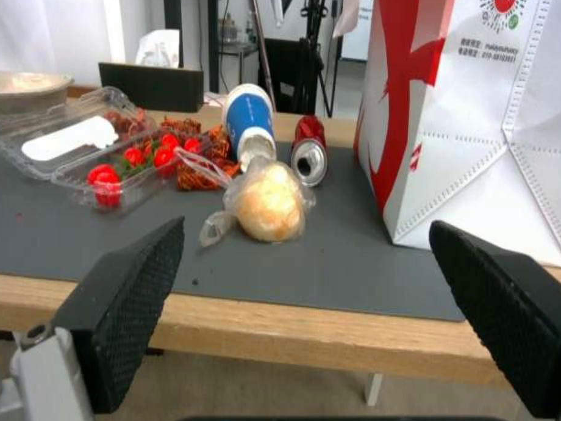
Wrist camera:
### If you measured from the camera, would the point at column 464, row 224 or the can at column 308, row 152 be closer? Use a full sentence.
Between the point at column 464, row 224 and the can at column 308, row 152, the one more in the foreground is the point at column 464, row 224.

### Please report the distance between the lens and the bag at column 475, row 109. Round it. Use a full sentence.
The bag at column 475, row 109 sits 28 centimetres from the camera.

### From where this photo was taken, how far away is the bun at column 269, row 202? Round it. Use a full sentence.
The depth of the bun at column 269, row 202 is 30 centimetres.

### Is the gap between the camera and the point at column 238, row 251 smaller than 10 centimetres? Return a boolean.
false

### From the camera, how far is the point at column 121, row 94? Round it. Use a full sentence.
Looking through the camera, the point at column 121, row 94 is about 50 centimetres away.

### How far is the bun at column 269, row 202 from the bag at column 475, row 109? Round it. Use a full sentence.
distance from the bun at column 269, row 202 to the bag at column 475, row 109 is roughly 21 centimetres

